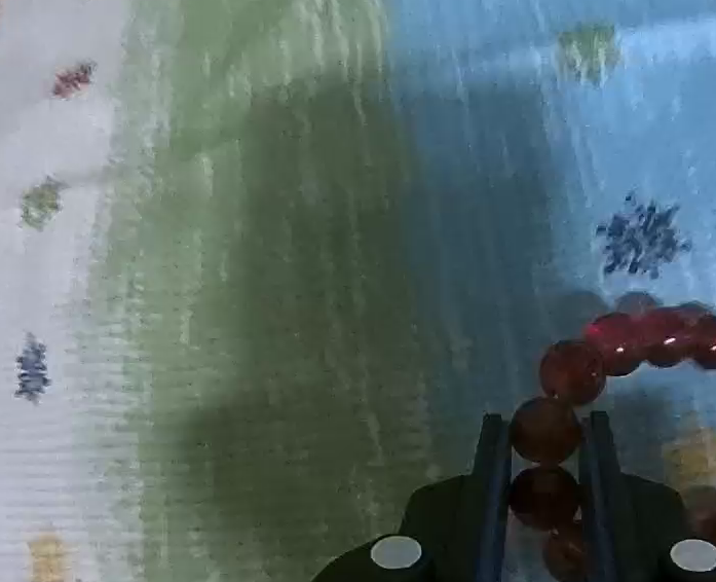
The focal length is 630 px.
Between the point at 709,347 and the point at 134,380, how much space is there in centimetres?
15.3

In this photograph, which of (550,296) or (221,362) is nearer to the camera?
(550,296)

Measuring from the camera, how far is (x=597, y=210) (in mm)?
152

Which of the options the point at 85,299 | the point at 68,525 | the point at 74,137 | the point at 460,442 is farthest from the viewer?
the point at 74,137

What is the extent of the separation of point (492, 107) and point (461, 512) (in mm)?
122

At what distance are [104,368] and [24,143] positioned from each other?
0.113 metres

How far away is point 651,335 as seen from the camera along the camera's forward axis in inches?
4.81

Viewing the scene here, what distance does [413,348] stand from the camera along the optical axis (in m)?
0.156

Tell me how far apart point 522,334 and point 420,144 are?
0.204 ft

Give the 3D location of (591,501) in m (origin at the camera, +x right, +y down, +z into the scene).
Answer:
(0.034, 0.033, 0.088)

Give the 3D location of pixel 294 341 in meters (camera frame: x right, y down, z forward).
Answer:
(-0.017, 0.013, 0.165)

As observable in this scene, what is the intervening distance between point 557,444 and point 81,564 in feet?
0.467

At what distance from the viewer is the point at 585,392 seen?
0.381 ft

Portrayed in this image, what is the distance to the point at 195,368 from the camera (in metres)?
0.171

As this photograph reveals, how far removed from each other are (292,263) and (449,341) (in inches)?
1.94

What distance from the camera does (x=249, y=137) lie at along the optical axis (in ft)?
0.634

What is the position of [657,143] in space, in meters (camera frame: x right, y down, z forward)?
(0.079, -0.040, 0.152)

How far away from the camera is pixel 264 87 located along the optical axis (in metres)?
0.199

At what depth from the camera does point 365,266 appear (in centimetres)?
16.7

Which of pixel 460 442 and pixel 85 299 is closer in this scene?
pixel 460 442

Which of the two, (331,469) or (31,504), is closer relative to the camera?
(331,469)

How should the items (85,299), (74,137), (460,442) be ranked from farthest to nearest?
(74,137) > (85,299) > (460,442)

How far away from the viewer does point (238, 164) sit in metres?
0.191
